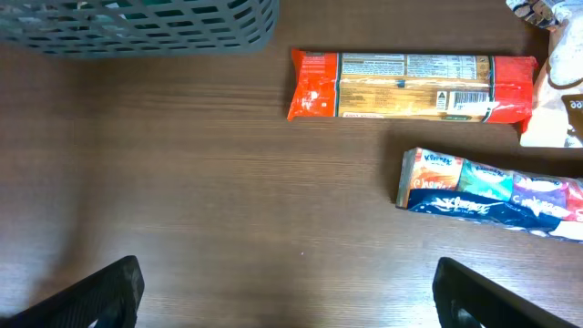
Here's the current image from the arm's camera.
Would the left arm have the shorter reach to the multicoloured tissue pack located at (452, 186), if arms stood at the photo's left and right edges?
[A] yes
[B] no
Answer: B
Before grasping, the arm should get the multicoloured tissue pack into the image centre. Should the camera yaw right or left?
[A] right
[B] left
Answer: A
